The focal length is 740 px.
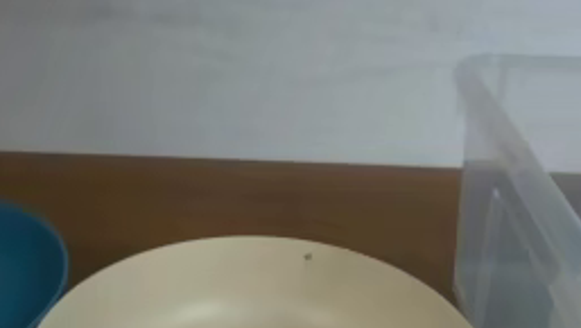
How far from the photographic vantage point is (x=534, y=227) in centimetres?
23.0

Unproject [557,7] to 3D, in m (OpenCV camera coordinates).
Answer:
(0.199, -0.115, 0.584)

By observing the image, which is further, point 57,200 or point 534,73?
point 57,200

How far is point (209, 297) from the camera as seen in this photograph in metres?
0.394

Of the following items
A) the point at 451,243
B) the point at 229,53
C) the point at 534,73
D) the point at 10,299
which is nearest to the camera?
the point at 534,73

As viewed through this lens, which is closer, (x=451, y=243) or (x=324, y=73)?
(x=451, y=243)

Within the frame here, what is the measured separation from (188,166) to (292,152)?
0.290ft

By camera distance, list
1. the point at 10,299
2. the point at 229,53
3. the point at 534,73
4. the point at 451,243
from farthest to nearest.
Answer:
the point at 229,53
the point at 451,243
the point at 10,299
the point at 534,73

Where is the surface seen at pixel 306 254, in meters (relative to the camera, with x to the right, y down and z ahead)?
(0.008, 0.050, 0.399)

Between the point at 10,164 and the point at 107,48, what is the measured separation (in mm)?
127

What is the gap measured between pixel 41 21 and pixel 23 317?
28.9 cm

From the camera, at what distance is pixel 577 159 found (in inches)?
15.19

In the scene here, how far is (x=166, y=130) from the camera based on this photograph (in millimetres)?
622

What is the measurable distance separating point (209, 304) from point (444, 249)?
18.2 cm

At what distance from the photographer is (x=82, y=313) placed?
0.337 meters

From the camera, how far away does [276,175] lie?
1.990 feet

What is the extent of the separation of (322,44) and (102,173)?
20.4 centimetres

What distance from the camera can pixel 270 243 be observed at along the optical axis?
403 millimetres

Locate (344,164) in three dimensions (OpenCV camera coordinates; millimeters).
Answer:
(45, 1, 631)

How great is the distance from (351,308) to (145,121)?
0.302 metres

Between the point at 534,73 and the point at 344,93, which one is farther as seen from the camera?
the point at 344,93

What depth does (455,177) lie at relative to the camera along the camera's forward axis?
61.4 centimetres

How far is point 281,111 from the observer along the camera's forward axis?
2.020ft
